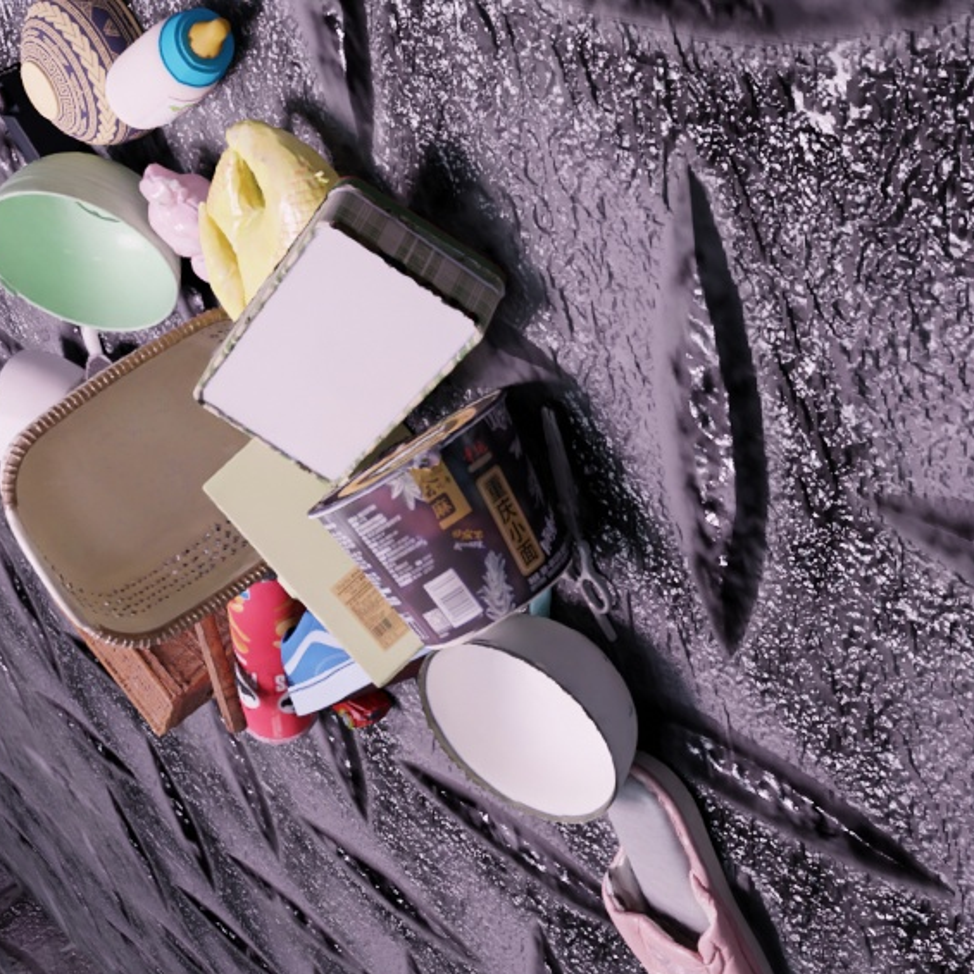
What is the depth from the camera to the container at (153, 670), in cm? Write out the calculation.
Edges: (84, 644), (224, 623)
Physical size across the line of sight ≈ 13.7 cm
Apparent size = √((224 − 84)² + (644 − 623)²) = 142 px
Focal length ≈ 1580 px
Depth = focal length × physical size ÷ apparent size = 1580 × 13.7 ÷ 142 = 152.4 cm
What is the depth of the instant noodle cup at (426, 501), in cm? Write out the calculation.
Edges: (336, 541), (540, 401)
Physical size across the line of sight ≈ 14.7 cm
Apparent size = √((540 − 336)² + (541 − 401)²) = 247 px
Depth = focal length × physical size ÷ apparent size = 1580 × 14.7 ÷ 247 = 94.0 cm
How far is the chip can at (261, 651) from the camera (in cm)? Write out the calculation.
Edges: (263, 578), (276, 744)
Physical size across the line of sight ≈ 14.5 cm
Apparent size = √((276 − 263)² + (744 − 578)²) = 167 px
Depth = focal length × physical size ÷ apparent size = 1580 × 14.5 ÷ 167 = 137.2 cm
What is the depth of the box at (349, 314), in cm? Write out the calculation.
Edges: (430, 226), (269, 448)
Physical size across the line of sight ≈ 16.2 cm
Apparent size = √((430 − 269)² + (448 − 226)²) = 274 px
Depth = focal length × physical size ÷ apparent size = 1580 × 16.2 ÷ 274 = 93.4 cm
